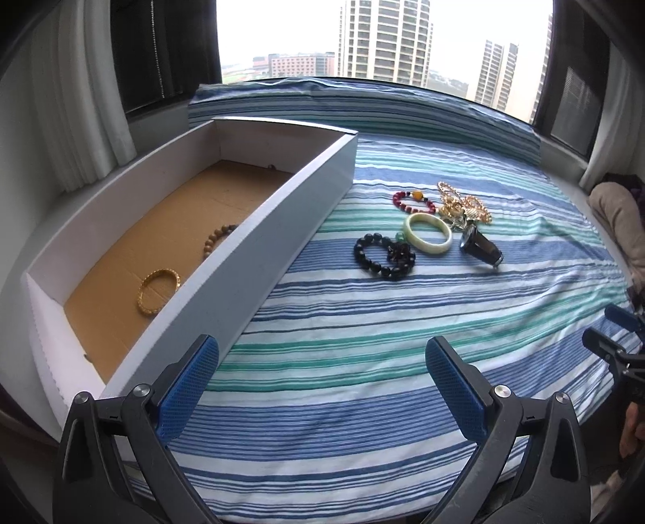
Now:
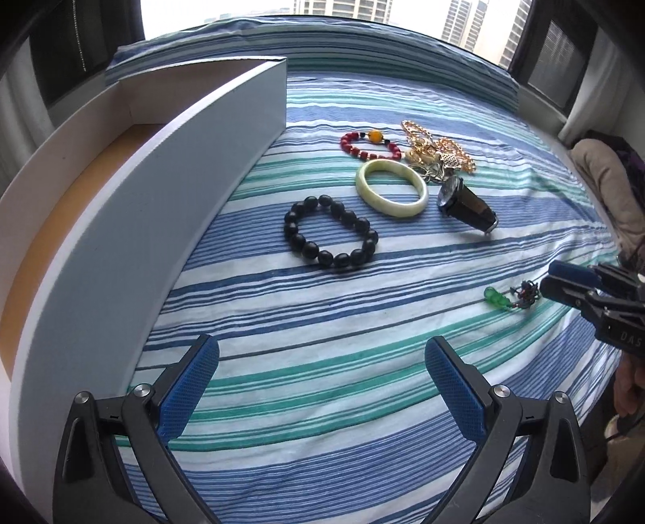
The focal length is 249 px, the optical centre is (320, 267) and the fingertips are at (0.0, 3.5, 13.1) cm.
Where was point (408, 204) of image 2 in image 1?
[438, 245]
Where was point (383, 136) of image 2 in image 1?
[423, 195]
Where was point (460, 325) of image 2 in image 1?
[470, 324]
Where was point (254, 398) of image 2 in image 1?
[333, 354]
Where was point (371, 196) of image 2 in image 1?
[413, 238]
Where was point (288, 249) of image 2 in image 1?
[360, 267]
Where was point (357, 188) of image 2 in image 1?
[404, 233]
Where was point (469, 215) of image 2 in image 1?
[481, 254]
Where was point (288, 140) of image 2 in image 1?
[355, 194]
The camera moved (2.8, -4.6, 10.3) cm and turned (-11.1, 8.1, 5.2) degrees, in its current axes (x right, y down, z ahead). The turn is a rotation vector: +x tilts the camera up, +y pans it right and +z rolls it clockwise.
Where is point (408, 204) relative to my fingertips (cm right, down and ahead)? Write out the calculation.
Match in image 1: (438, 245)
Lens distortion: too large to triangulate
Depth: about 22.1 cm
Right of the camera: about 8.4 cm
Down from the camera: about -5.9 cm
Offset = (right, down, depth) - fingertips = (8.4, -5.9, 22.1) - (0.0, 3.5, 13.1) = (8.4, -9.4, 9.0) cm
Between the fingers? no
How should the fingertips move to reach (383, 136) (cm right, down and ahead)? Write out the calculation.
Match in image 1: (423, 195)
Lens distortion: too large to triangulate
Depth: about 28.5 cm
Right of the camera: about 8.2 cm
Down from the camera: about -17.0 cm
Offset = (right, down, depth) - fingertips = (8.2, -17.0, 28.5) - (0.0, 3.5, 13.1) = (8.2, -20.5, 15.4) cm
Between the fingers? no
